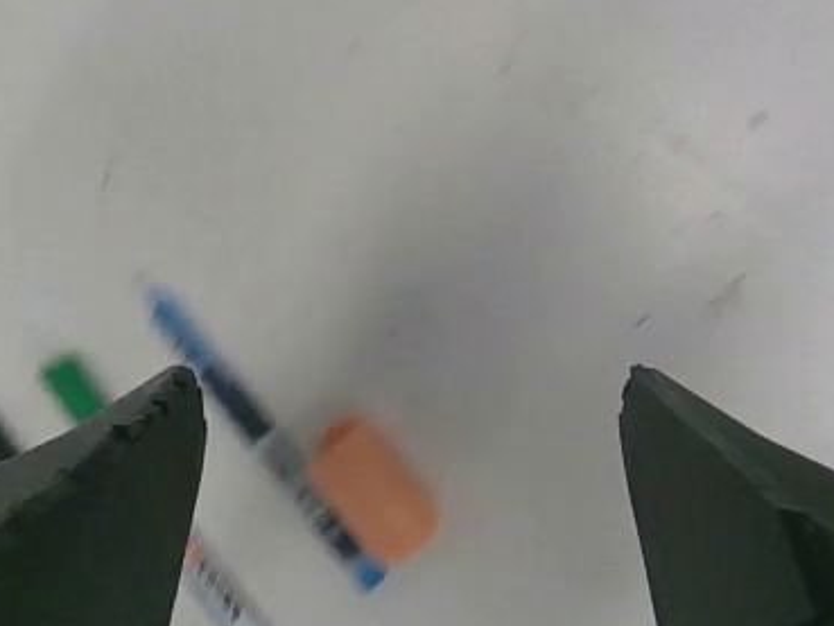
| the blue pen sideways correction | left 0.043 m |
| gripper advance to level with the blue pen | 0.051 m |
